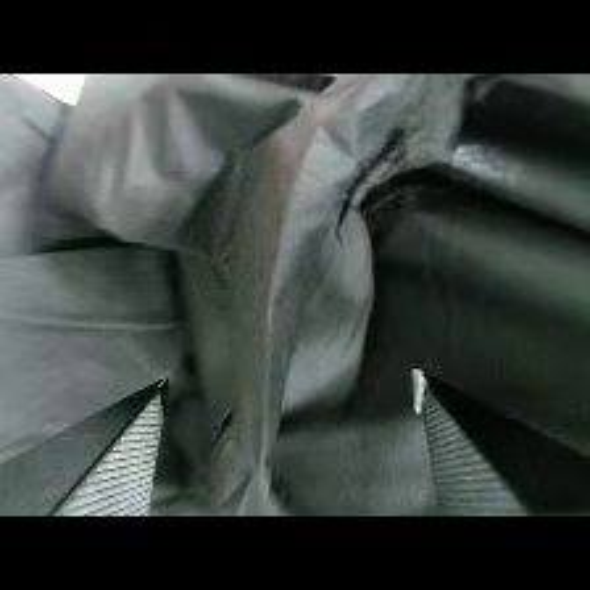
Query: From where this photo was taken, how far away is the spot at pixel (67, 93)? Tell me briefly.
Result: Around 24.1 centimeters.
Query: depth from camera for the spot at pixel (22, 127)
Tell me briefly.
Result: 23.4 centimeters, roughly.
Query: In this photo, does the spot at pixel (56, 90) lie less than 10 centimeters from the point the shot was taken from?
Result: No.
